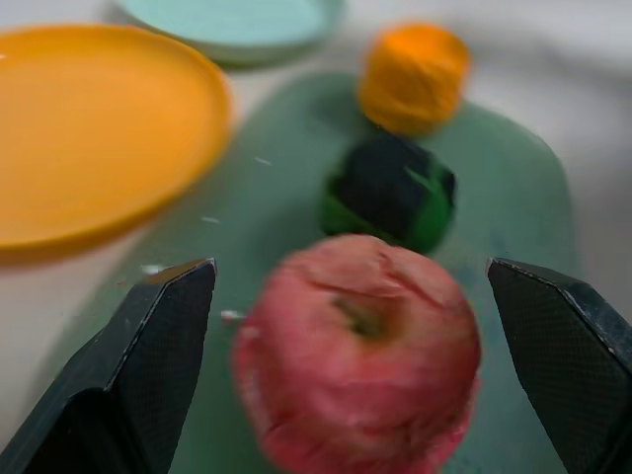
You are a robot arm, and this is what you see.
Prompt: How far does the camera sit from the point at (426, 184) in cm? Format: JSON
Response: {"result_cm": 15.5}

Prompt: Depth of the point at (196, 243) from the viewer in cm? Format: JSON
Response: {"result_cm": 19.1}

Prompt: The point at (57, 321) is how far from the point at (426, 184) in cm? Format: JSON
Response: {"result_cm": 16.3}

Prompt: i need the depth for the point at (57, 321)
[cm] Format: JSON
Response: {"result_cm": 16.2}

